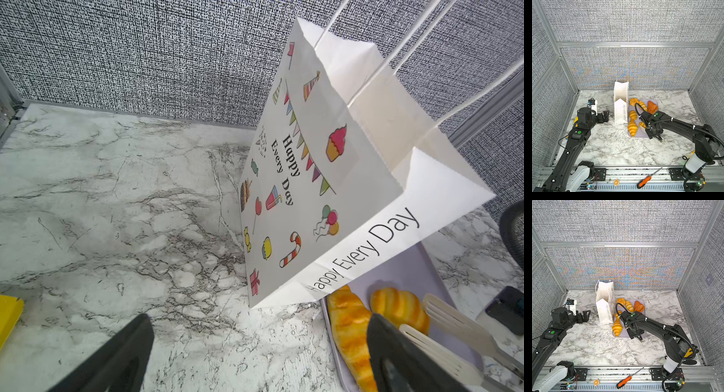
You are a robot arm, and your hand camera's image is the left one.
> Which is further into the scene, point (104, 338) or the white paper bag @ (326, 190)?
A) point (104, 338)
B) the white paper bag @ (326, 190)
A)
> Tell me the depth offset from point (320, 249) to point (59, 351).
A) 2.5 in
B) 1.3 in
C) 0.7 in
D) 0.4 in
A)
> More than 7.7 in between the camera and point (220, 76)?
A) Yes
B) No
A)
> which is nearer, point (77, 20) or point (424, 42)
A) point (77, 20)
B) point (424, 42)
A)
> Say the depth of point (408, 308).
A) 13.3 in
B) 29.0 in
A)
